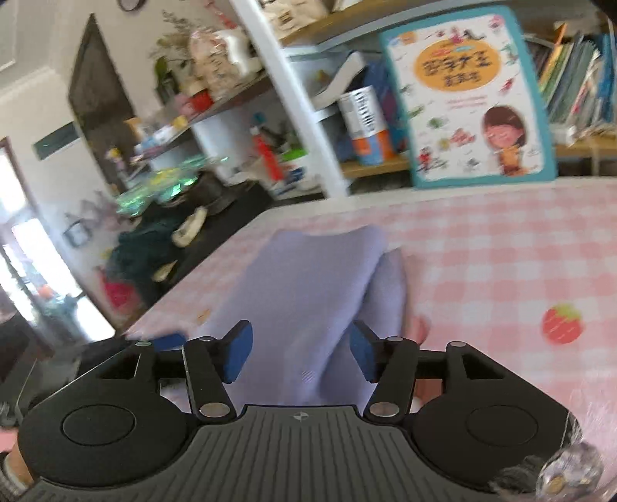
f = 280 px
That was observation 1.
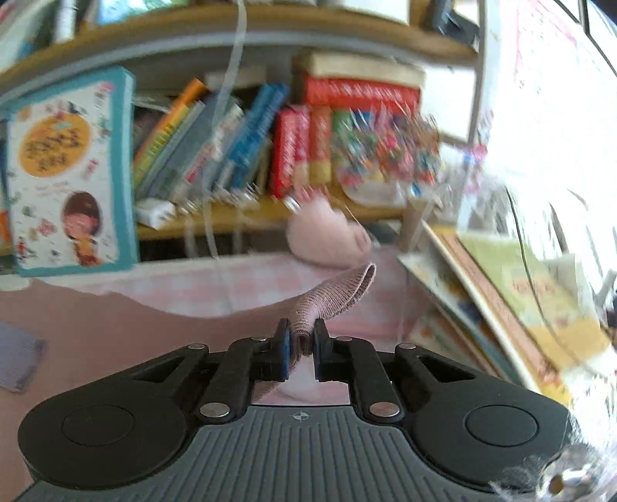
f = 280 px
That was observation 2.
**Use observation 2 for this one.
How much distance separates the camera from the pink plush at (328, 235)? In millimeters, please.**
343 millimeters or so.

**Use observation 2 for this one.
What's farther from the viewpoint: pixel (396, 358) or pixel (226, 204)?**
Farther: pixel (226, 204)

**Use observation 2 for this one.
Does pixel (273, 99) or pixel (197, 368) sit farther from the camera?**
It would be pixel (273, 99).

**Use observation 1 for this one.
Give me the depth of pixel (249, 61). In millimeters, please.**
The camera is 493 millimeters from pixel (249, 61).

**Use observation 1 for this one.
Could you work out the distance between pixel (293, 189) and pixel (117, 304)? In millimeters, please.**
Straight line: 2182 millimeters.

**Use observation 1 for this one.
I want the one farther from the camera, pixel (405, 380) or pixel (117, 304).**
Probably pixel (117, 304).

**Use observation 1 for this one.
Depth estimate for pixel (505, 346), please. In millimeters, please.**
Maybe 162 millimeters.

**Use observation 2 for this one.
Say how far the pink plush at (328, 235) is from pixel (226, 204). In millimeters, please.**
Estimated: 161 millimeters.

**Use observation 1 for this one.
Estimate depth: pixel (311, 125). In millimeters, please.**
Roughly 494 millimeters.

